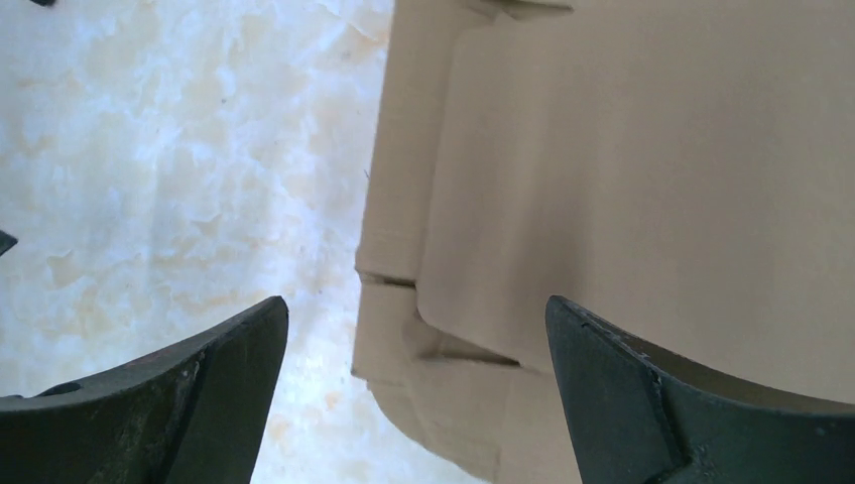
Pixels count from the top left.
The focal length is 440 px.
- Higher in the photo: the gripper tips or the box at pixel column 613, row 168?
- In the photo, the box at pixel column 613, row 168 appears higher than the gripper tips.
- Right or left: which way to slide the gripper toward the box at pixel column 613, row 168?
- Right, as far as I can tell.
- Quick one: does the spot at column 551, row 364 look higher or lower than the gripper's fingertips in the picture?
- The spot at column 551, row 364 is lower in the picture.
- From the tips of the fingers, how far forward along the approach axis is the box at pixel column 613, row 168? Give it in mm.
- Approx. 83 mm.
